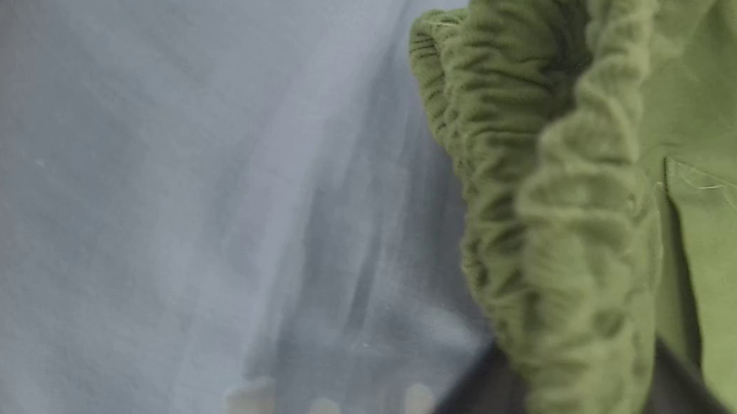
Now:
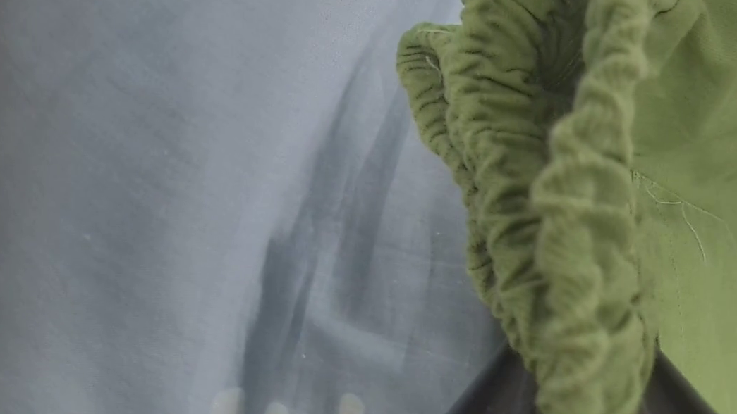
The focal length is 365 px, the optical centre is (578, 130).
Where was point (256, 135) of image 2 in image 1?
[281, 54]
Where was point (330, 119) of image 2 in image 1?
[377, 41]
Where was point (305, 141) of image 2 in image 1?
[345, 65]
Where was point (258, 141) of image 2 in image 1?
[284, 62]
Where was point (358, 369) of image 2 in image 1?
[407, 362]
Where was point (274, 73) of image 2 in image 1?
out of view
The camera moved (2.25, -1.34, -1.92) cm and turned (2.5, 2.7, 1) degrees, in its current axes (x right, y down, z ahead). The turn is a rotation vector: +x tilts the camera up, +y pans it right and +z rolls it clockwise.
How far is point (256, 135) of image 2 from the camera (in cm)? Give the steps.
Same point in image 1: (281, 54)
Lens distortion: too large to triangulate
Estimated depth ≈ 7.9 cm
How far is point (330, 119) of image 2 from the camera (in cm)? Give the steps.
Same point in image 1: (377, 41)
Lens distortion: too large to triangulate
Estimated depth ≈ 9.6 cm
